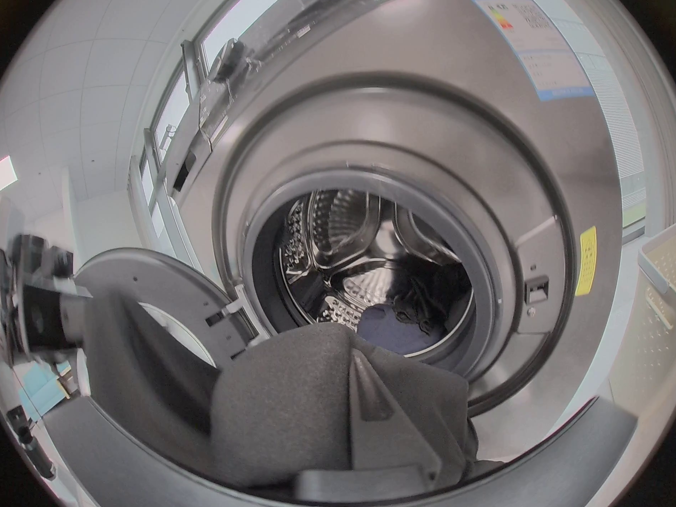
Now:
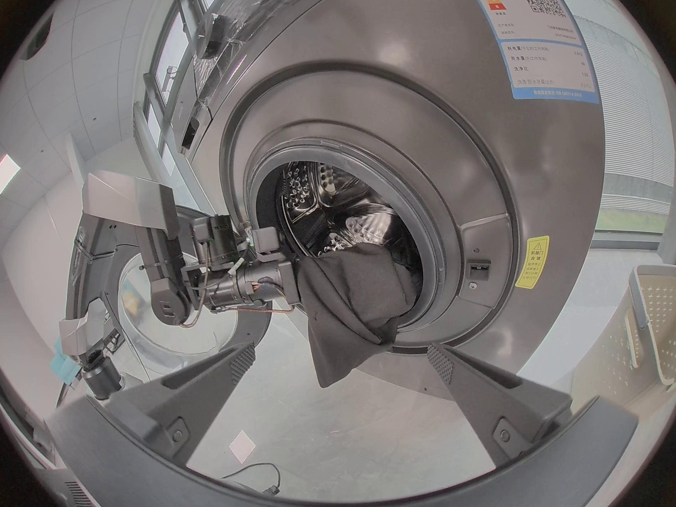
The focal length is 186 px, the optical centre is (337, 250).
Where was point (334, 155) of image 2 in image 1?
[364, 177]
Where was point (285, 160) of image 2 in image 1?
[299, 191]
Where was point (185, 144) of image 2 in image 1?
[177, 186]
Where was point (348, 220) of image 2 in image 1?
[345, 282]
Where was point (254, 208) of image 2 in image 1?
[250, 261]
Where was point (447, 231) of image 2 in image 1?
[500, 252]
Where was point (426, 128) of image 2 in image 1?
[467, 137]
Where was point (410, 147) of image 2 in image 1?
[451, 159]
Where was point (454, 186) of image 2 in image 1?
[503, 196]
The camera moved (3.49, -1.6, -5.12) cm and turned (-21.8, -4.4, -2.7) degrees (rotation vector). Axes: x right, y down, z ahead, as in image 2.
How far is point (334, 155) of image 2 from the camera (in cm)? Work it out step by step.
In image 1: (364, 177)
Lens distortion: small
Corrected for the turn = (364, 177) rotated by (21.8, 4.4, 2.7) degrees = (395, 75)
Shift in y = 75 - 155 = -80 px
Pixels from centre = 75 - 250 = -175 px
Depth = (focal length * move down - pixels from centre * move ahead) / shift = (186 * (-1.6) - (-175) * (-5.12)) / (-80) = (-297.6 - 896) / (-80) = -1193.6 / (-80) = 14.9 cm
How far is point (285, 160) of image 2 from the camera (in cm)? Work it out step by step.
In image 1: (299, 191)
Lens distortion: too large to triangulate
Estimated depth ≈ 18.9 cm
